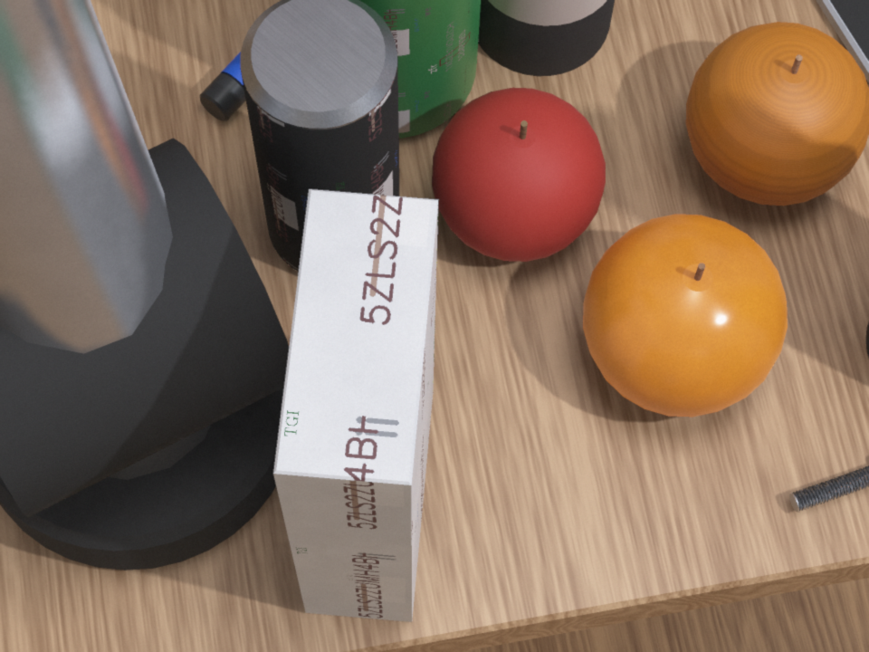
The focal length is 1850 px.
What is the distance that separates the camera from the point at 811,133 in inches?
27.29

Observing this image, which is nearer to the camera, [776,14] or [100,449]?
[100,449]

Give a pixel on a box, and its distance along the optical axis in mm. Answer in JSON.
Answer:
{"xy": [359, 402], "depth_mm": 533}

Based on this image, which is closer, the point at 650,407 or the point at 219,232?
the point at 219,232

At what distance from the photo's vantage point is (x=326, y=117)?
61.1 cm

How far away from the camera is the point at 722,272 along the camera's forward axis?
661mm

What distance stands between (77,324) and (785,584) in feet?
0.965

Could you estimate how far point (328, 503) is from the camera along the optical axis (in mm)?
549

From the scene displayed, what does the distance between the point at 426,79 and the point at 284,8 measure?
0.330 ft

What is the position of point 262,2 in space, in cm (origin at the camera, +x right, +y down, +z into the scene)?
(-7.3, -13.7, 78.1)

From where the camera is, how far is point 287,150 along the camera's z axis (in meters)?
0.632

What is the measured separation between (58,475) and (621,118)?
0.292m

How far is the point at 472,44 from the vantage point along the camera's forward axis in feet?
2.373

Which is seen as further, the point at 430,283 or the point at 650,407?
the point at 650,407

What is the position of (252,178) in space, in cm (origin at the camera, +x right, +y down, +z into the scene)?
(-7.4, -6.0, 75.0)

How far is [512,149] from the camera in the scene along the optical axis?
687 mm

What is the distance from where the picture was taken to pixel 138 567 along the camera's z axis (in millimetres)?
681

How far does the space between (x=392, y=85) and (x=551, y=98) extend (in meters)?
0.103
